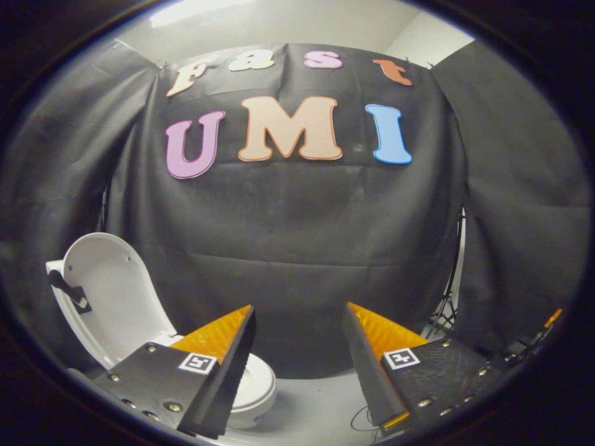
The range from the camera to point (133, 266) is 500 mm.
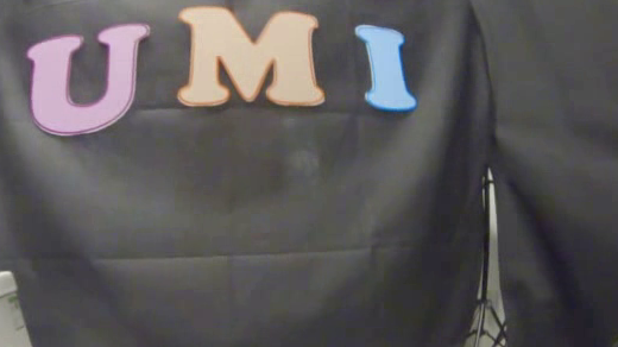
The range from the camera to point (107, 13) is 852 mm.
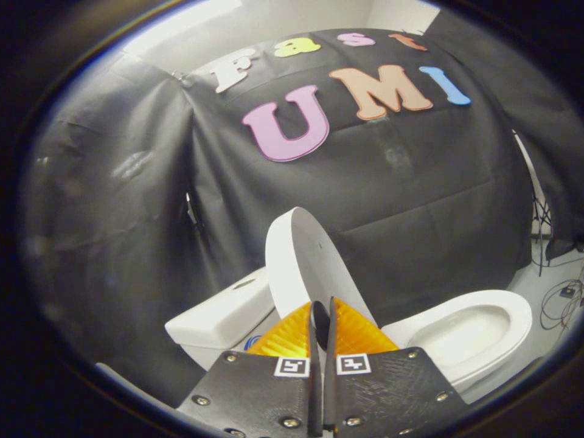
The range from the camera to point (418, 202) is 589 mm.
